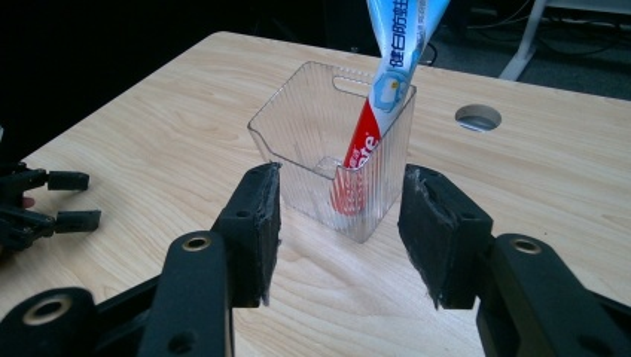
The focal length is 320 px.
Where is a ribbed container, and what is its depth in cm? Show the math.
Pixel: (301, 127)
Edges: (308, 214), (350, 69)
Span in pixels = √((350 - 308)² + (214 - 69)²) = 151 px
Real span ≈ 13.9 cm
Depth = focal length · real span / span in pixels = 320 · 13.9 / 151 = 29.5 cm
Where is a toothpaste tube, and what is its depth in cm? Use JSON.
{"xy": [404, 18], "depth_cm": 20.5}
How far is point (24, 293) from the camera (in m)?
0.324
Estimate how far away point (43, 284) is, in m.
0.326
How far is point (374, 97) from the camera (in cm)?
21.9
